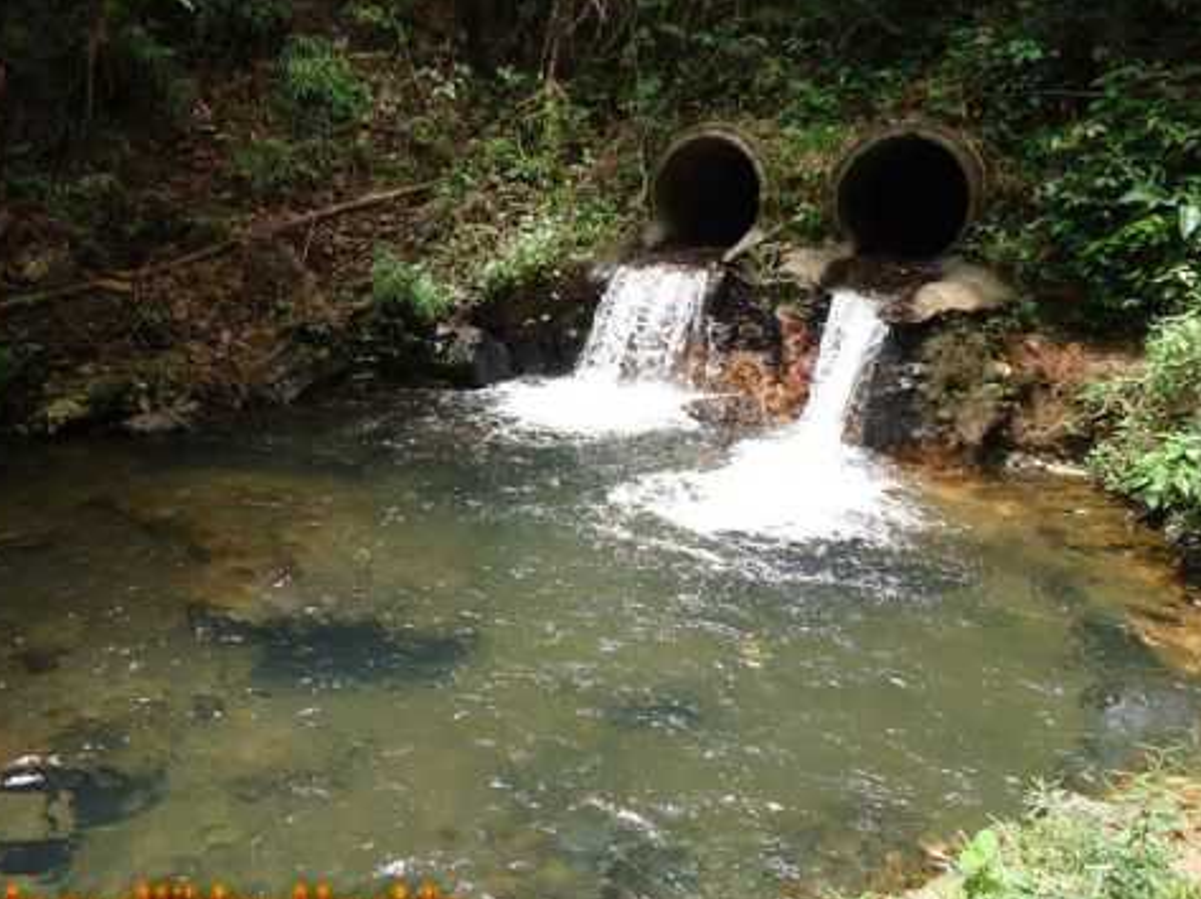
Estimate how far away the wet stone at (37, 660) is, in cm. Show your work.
Endpoints: (10, 657), (61, 659)
Real size ≈ 23.4 cm
Size in pixels = √((61 − 10)² + (659 − 657)²) = 51 px
Focal length ≈ 1070 px
Distance from the camera = focal length × real size ÷ size in pixels = 1070 × 23.4 ÷ 51 = 490.9 cm
